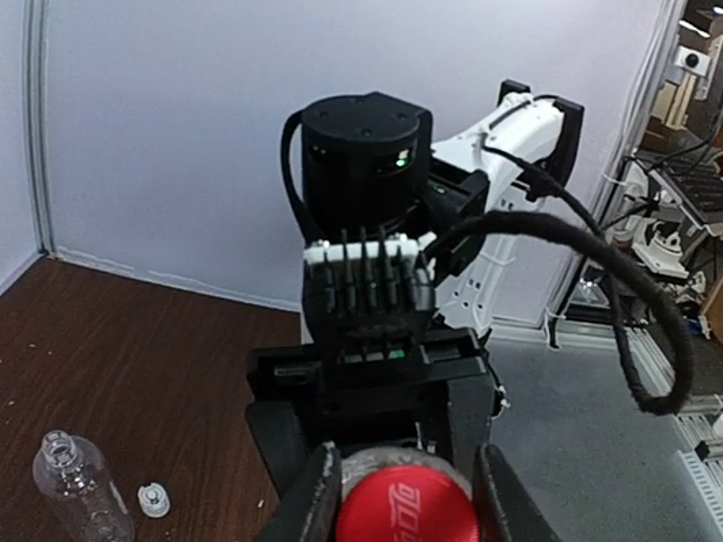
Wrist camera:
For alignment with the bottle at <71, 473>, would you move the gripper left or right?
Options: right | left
left
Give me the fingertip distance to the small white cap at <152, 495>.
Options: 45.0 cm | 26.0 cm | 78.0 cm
45.0 cm
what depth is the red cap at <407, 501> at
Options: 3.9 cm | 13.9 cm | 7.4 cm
7.4 cm
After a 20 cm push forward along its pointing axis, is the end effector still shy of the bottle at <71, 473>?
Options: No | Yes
No
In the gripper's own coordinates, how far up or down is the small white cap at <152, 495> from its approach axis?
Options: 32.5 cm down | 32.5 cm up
32.5 cm down
